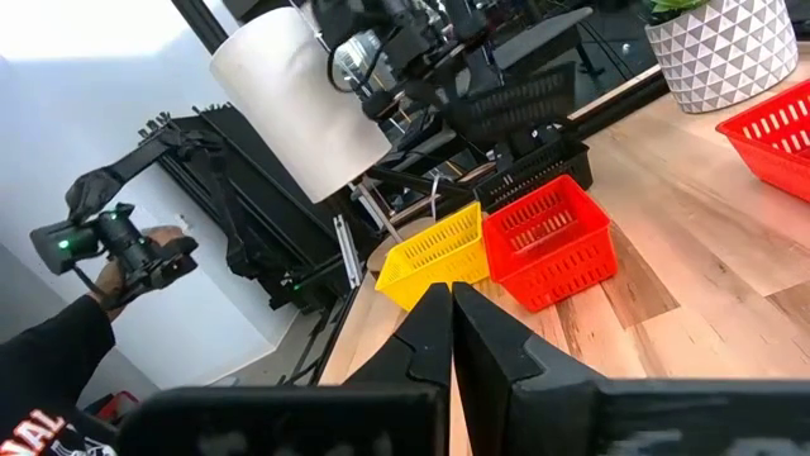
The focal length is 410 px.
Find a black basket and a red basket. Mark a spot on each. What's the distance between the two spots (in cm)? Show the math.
Black basket: at (496, 194), depth ≈ 58.6 cm
Red basket: at (547, 234), depth ≈ 49.3 cm
Gap across the image ≈ 7.0 cm
Depth gap = 58.6 - 49.3 = 9.3 cm
Total distance = sqrt(gap across the image^2 + depth gap^2) = sqrt(7.0^2 + 9.3^2) = 11.6 cm
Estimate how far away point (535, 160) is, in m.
0.583
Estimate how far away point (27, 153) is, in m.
2.519
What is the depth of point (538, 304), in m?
0.389
